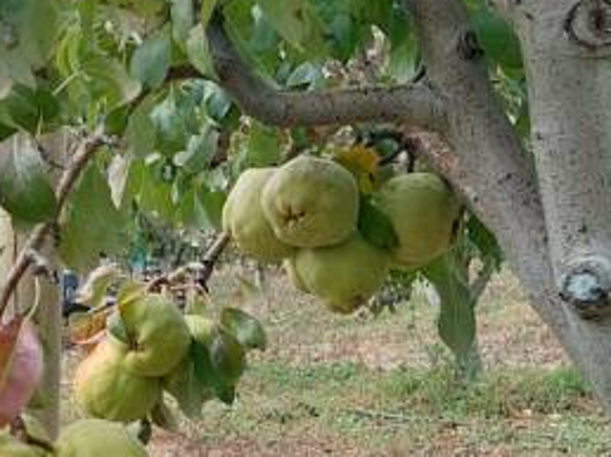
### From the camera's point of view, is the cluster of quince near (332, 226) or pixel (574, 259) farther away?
the cluster of quince near (332, 226)

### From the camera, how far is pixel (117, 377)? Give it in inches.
67 inches

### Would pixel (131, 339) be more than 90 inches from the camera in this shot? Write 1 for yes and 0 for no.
0

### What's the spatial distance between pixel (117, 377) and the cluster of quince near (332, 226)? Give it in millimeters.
223 millimeters

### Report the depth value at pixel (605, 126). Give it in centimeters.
126 centimeters

